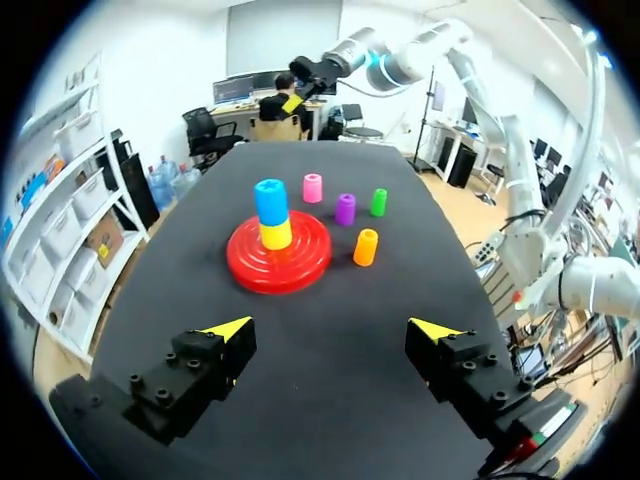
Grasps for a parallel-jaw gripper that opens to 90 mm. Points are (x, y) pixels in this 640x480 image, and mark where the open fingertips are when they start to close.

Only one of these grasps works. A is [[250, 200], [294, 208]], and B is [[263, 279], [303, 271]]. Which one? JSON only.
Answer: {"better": "A", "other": "too_narrow"}

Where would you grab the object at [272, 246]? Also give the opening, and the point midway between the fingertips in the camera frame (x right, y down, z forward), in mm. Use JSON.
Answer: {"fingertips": [[248, 209], [294, 202]], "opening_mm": 65, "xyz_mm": [-80, -53, 280]}

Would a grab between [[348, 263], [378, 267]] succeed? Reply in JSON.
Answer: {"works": false, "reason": "misses"}

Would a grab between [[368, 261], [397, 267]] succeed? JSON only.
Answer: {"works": false, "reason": "misses"}

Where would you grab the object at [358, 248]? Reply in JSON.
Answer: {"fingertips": [[350, 246], [380, 254]]}

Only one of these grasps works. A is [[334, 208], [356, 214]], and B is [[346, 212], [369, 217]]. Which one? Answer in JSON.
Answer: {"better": "A", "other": "finger_hits_object"}

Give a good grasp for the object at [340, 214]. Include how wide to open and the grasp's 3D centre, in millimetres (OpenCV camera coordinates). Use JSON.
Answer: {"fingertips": [[331, 210], [358, 213]], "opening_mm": 53, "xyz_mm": [29, -62, 397]}

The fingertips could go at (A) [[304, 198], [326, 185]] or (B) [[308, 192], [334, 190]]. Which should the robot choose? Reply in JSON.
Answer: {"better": "A", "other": "finger_hits_object"}

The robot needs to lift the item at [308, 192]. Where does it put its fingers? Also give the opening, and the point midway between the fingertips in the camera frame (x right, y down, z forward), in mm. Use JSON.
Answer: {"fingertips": [[300, 190], [326, 190]], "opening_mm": 57, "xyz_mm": [-37, -118, 451]}

